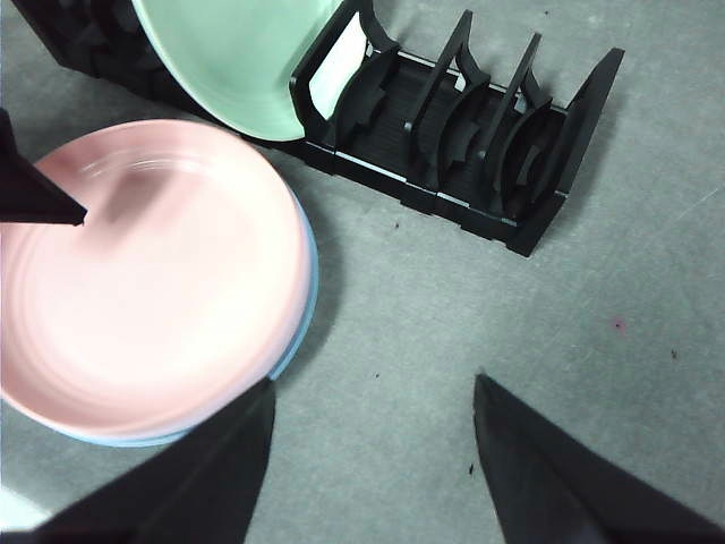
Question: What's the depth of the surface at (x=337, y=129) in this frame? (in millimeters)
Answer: around 361 millimeters

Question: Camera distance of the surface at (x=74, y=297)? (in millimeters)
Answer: around 330 millimeters

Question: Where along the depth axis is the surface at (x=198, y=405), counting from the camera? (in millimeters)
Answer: around 289 millimeters

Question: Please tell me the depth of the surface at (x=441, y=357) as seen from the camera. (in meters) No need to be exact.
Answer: around 0.33 meters

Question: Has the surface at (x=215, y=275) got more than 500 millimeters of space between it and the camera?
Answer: no

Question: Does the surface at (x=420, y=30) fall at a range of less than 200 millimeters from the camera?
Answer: no

